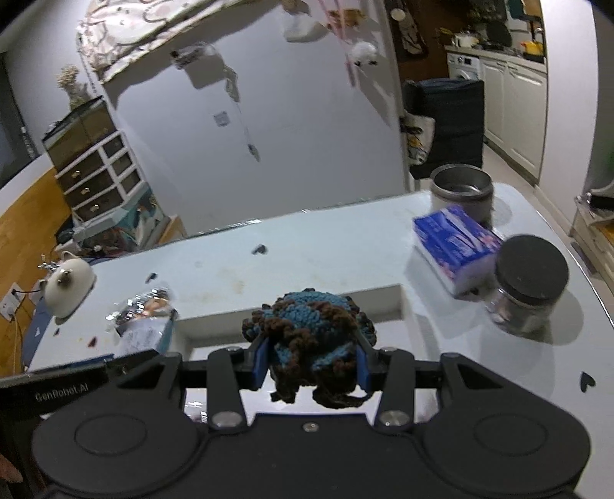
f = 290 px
[INFO] dist the point at x=286, y=188 to the point at x=165, y=389 (inches): 47.3
[INFO] camera range to the point at x=414, y=104 (inches): 38.4
[INFO] closer to viewer the point at x=286, y=188 vs the point at x=332, y=303: point at x=332, y=303
